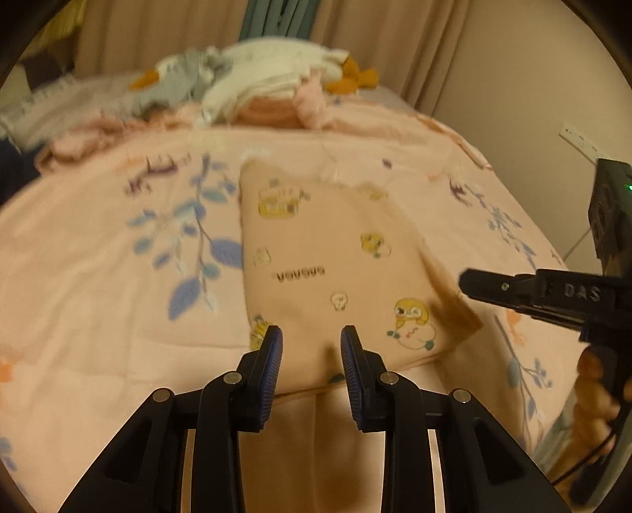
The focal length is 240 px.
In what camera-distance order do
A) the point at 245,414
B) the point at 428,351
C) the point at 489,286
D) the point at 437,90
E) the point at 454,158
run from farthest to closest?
the point at 437,90
the point at 454,158
the point at 428,351
the point at 489,286
the point at 245,414

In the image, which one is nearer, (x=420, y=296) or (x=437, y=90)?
(x=420, y=296)

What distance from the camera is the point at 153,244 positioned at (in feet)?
0.668

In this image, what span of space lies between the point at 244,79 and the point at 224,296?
479 mm

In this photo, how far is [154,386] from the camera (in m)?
0.121

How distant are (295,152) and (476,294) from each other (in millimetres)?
374

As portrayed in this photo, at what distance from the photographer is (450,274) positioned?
10.49 inches

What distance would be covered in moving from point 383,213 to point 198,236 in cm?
18.9

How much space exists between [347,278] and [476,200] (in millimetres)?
504

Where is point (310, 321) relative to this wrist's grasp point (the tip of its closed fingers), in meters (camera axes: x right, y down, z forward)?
(-0.003, -0.002, 0.028)

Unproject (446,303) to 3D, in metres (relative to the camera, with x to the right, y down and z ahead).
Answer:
(0.113, 0.028, 0.188)

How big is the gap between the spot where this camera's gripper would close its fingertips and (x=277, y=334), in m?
0.028

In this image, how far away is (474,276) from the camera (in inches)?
5.59

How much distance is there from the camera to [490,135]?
954 millimetres

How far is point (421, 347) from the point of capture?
0.164m

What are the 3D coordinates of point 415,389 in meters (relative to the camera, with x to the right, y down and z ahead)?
(0.034, 0.040, 0.071)

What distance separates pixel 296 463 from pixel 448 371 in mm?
145

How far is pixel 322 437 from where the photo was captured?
0.127 meters

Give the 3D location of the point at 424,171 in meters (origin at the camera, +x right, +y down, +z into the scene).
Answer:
(0.254, -0.231, 0.492)

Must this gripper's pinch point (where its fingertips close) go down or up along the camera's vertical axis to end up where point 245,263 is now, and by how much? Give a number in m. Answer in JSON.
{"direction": "up", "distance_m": 0.041}

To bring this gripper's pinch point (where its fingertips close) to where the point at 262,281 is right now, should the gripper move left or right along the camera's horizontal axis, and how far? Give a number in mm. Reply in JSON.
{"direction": "left", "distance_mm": 37}

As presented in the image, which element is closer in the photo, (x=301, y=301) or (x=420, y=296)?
(x=301, y=301)

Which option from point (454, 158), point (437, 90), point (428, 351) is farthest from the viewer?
point (437, 90)

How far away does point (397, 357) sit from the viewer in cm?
15.7

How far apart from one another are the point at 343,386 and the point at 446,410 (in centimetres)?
9.7

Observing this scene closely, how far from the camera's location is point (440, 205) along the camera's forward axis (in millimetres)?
389
